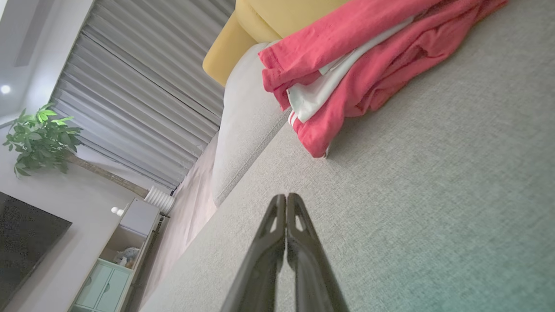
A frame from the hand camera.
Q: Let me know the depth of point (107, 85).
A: Approximately 330.7 cm
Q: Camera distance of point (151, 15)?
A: Approximately 311.9 cm
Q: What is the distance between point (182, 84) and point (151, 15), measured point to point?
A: Approximately 84.3 cm
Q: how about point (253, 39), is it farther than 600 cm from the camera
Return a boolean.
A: False
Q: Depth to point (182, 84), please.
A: Approximately 345.6 cm
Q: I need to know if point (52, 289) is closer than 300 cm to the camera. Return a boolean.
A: True
